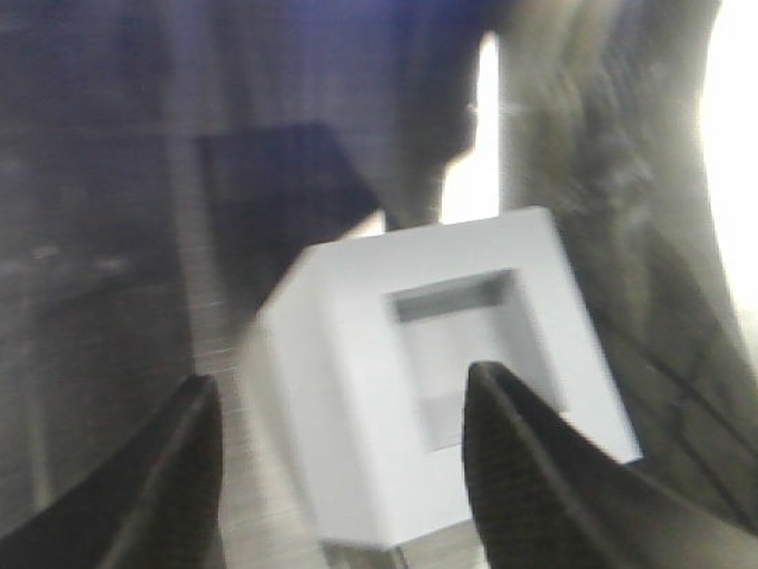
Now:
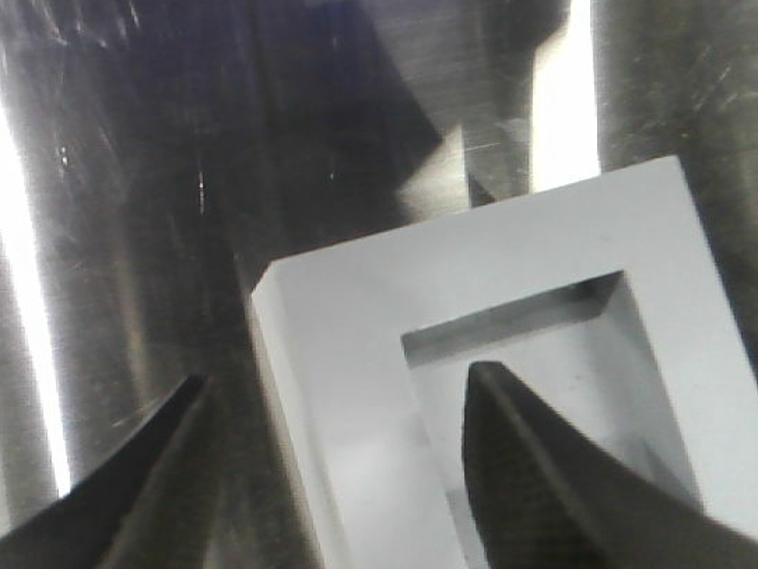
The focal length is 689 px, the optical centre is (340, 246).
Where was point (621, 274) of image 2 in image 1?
[513, 269]
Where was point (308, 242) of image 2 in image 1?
hidden
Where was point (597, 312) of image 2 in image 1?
[496, 302]
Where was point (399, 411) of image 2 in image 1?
[382, 337]
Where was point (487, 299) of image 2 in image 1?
[434, 277]
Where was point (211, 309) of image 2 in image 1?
[233, 318]
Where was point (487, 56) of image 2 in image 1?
[426, 164]
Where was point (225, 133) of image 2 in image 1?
[248, 199]
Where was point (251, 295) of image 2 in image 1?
[261, 310]
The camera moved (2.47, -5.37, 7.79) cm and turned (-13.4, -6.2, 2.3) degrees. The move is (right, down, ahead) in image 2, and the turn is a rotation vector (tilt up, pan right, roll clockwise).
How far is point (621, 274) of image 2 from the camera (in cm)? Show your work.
Same point in image 1: (513, 269)
Lens distortion: small
With the camera's turn undone = (513, 269) rotated by (13.4, 6.2, -2.3) degrees = (597, 95)
Disparity in y = 95 − 274 = -179 px
Pixels from centre = 95 − 246 = -151 px
Depth = (focal length × move down − pixels from centre × move ahead) / disparity = (689 × (-5.37) − (-151) × 7.79) / (-179) = (-3699.93 − (-1176.29)) / (-179) = -2523.64 / (-179) = 14.1 cm
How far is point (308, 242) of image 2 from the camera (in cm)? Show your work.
Same point in image 1: hidden, so can't triangulate
Estimated depth ≈ 20.9 cm
